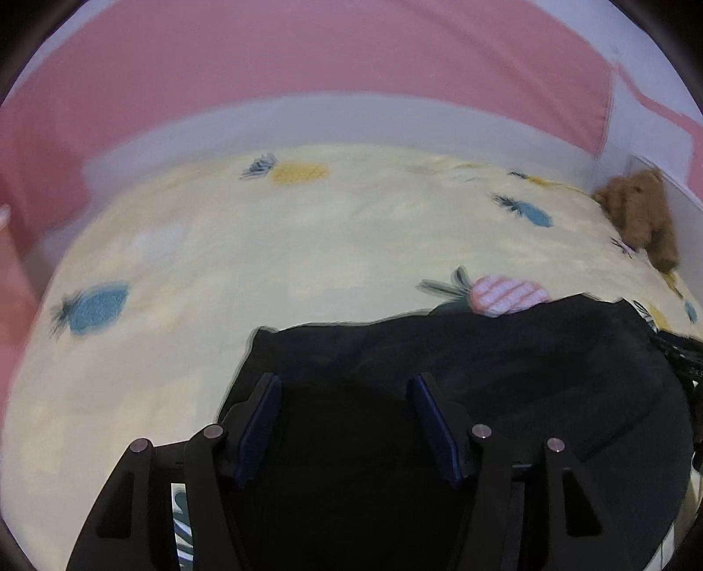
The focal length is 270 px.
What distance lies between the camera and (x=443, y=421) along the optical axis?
78mm

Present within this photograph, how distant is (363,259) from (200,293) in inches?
7.41

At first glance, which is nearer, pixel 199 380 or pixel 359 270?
pixel 199 380

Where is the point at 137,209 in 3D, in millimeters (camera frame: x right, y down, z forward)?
(-396, -185, 370)

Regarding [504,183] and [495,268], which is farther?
[504,183]

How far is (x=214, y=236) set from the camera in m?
0.327

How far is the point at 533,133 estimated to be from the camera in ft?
1.734

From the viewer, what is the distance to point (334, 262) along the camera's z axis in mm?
305

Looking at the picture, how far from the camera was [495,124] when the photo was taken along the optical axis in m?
0.515

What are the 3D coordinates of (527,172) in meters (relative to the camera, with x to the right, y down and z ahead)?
(0.558, -0.420, 0.630)

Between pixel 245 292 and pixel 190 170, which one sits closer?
pixel 245 292

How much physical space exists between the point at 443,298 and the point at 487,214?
0.894 ft

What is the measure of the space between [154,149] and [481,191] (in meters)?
0.749

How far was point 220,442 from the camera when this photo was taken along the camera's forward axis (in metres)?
0.067

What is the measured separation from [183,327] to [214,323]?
0.034 metres

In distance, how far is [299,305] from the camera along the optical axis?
0.258 m

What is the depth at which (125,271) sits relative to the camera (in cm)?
27.1

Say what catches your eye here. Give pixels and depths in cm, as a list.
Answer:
- pineapple-print bed cover (198, 246): 31.1 cm
